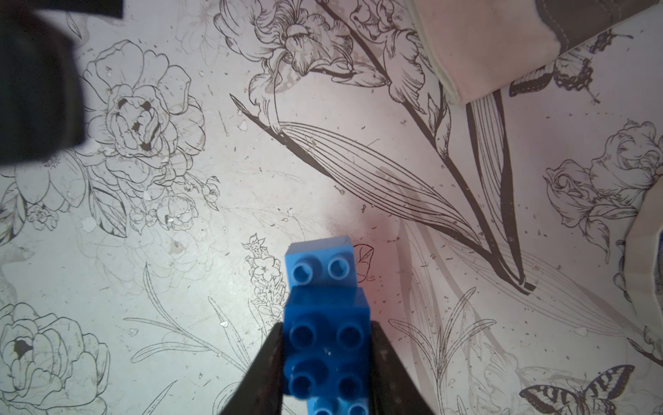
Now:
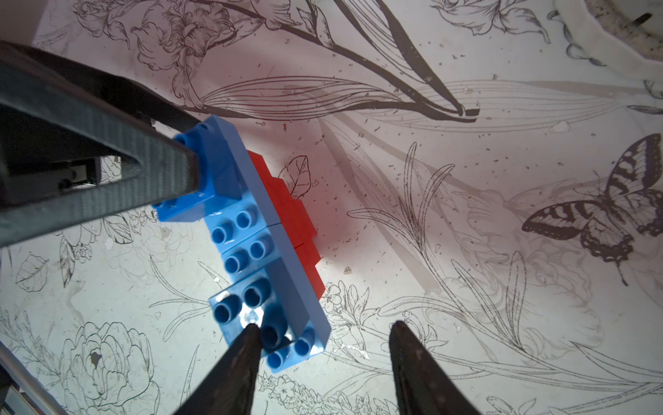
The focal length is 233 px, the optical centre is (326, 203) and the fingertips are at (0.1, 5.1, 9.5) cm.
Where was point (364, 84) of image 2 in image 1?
[457, 211]
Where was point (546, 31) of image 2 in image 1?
[609, 252]
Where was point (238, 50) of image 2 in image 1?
[346, 96]
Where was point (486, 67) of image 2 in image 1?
[557, 256]
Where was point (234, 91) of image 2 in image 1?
[324, 138]
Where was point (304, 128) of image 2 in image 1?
[383, 221]
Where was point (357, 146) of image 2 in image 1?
[425, 265]
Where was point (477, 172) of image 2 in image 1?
[509, 336]
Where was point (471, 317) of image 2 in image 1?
out of view
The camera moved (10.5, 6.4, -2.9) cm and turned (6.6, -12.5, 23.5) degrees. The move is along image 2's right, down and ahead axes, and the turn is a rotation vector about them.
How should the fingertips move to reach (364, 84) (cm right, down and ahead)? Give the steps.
Same point in image 1: (457, 211)
Lens distortion: small
Without the rotation = (457, 211) rotated by (-6.6, 12.5, -23.5) degrees = (529, 168)
Disparity in x = 529 - 364 = 165 px
Pixels from centre = 529 - 326 = 203 px
Depth = (focal length · move right - pixels from centre · move ahead) / disparity = (233 · 10.5 - 203 · (-2.9)) / 165 = (2446.5 - (-588.7)) / 165 = 3035.2 / 165 = 18.4 cm
Right of the camera ≈ 3.0 cm
Down from the camera ≈ -8.8 cm
Offset = (right, down, depth) - fingertips = (3.0, -8.8, 18.4) - (0.1, 5.1, 9.5) = (2.9, -13.9, 8.9) cm
Would closing now pinch that exact spot? no
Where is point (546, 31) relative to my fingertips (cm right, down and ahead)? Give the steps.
Same point in image 1: (609, 252)
Lens distortion: small
Without the rotation = (609, 252) rotated by (-6.6, 12.5, -23.5) degrees = (785, 126)
Disparity in x = 785 - 546 = 239 px
Pixels from centre = 785 - 326 = 459 px
Depth = (focal length · move right - pixels from centre · move ahead) / disparity = (233 · 10.5 - 459 · (-2.9)) / 239 = (2446.5 - (-1331.1)) / 239 = 3777.6 / 239 = 15.8 cm
Right of the camera ≈ 15.0 cm
Down from the camera ≈ -10.9 cm
Offset = (right, down, depth) - fingertips = (15.0, -10.9, 15.8) - (0.1, 5.1, 9.5) = (14.9, -16.0, 6.3) cm
Would closing now pinch that exact spot? no
